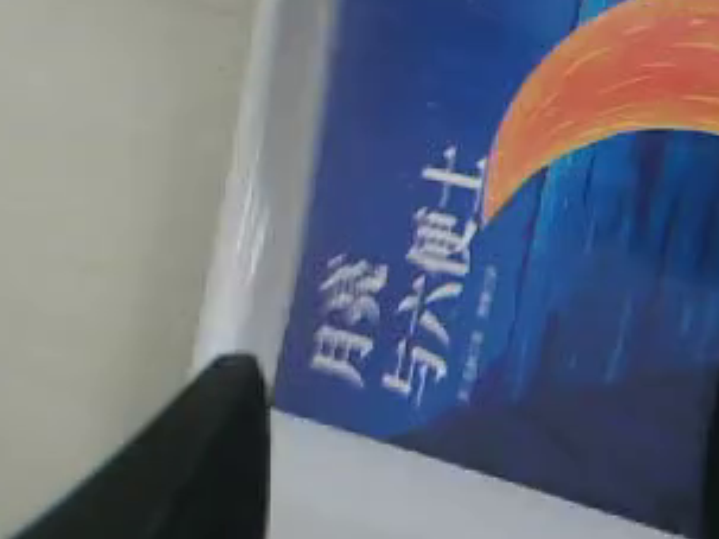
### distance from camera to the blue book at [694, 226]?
It's 0.311 meters away.

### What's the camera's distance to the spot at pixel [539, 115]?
0.324 meters from the camera.

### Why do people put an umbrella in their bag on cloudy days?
They want to stay dry in case it rains.

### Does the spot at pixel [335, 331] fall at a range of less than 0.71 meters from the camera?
yes

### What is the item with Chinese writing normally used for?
It is normally used for reading.

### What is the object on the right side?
It is a book with a Chinese title on its cover.

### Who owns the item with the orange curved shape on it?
I can't tell from the photo who owns it.

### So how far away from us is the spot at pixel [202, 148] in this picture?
About 0.374 meters from the camera.

